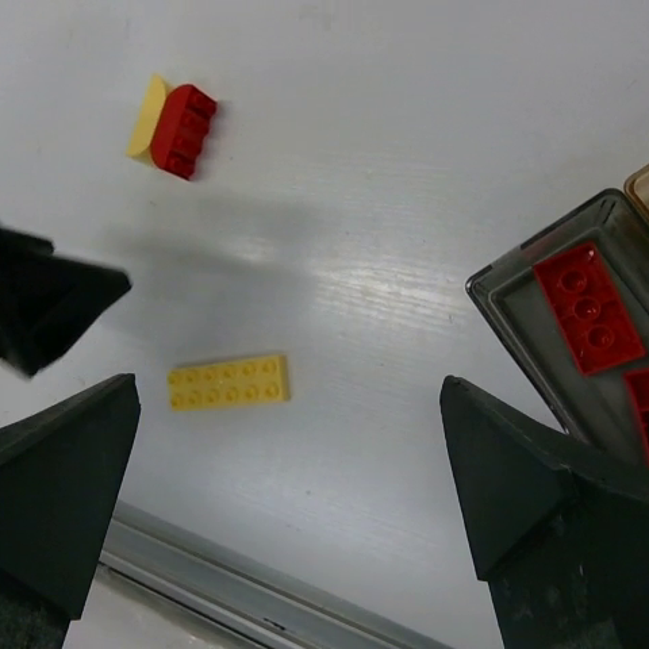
Which of the yellow lego @ column 249, row 381 or the red lego @ column 591, row 317 would come nearer the other if slid rightward in the camera's view?
=> the yellow lego
After a 180-degree roll of the camera about its lens axis, is the red lego @ column 591, row 317 pictured to the left or right of the yellow lego @ column 249, row 381?
=> left
